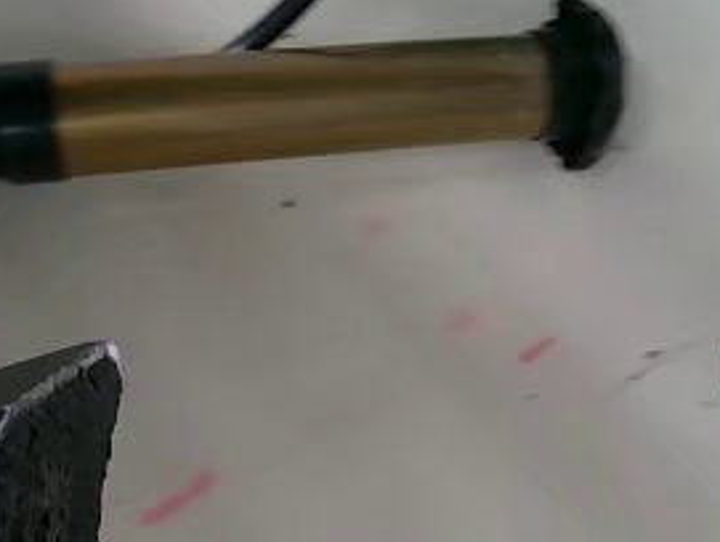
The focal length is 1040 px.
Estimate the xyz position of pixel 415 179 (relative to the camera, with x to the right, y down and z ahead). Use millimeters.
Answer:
(15, -25, 292)

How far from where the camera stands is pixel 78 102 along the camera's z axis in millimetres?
249

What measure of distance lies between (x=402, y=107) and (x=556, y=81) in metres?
0.042

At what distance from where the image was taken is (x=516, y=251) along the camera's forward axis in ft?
0.937

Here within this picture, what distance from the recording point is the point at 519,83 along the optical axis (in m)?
0.274

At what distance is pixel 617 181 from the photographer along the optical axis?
0.298m

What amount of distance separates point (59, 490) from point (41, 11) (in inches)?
9.78

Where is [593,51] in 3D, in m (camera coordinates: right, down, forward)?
(0.061, -0.057, 0.277)

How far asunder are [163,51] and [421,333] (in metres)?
0.111

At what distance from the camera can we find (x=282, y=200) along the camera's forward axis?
0.935 ft

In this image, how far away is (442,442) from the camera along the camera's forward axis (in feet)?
0.853

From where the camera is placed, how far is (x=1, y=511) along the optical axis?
0.069 m

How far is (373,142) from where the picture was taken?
273 millimetres

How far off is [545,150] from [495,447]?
0.294ft

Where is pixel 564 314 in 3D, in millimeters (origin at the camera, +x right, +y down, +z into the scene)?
(54, 12, 278)

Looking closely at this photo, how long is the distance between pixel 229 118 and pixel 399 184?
5.6 centimetres

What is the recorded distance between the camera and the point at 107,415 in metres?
0.098
